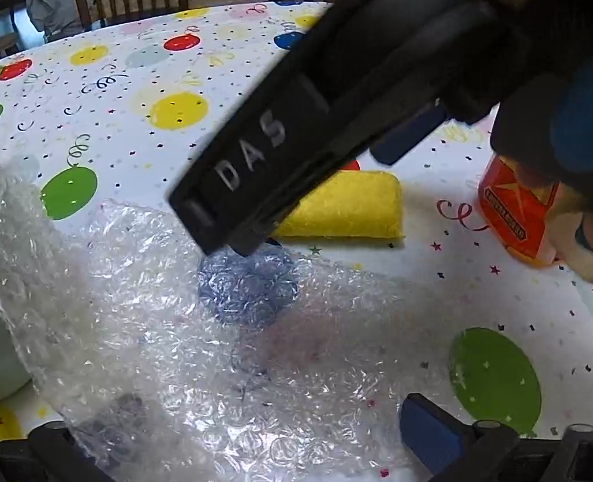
From the camera's viewpoint, the closer of the spot at pixel (144,267) and the spot at pixel (164,448) is the spot at pixel (164,448).
Of the spot at pixel (59,120) and the spot at pixel (577,106), the more distant from the viewpoint is the spot at pixel (59,120).
From the viewpoint of this photo, the spot at pixel (525,223) is 0.19 metres away.
Of the spot at pixel (538,245) and the spot at pixel (122,95), the more distant from the viewpoint is the spot at pixel (122,95).
The straight-line distance between the spot at pixel (525,223) and the spot at pixel (577,106) is 0.14 metres.
As the crow flies, the spot at pixel (122,95) to the spot at pixel (164,448) is 0.27 metres.
